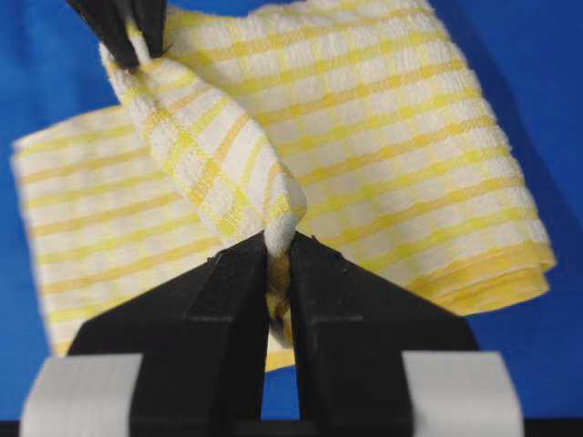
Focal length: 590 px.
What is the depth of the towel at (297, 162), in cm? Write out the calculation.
True size ≈ 21.5 cm
Endpoints: (20, 189), (507, 143)
Size in pixels = √((507 − 20)² + (189 − 143)²) = 489 px
Depth = focal length × true size / size in pixels = 590 × 21.5 / 489 = 25.9 cm
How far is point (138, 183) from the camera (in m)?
0.26
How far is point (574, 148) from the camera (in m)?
0.24
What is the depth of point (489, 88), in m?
0.26
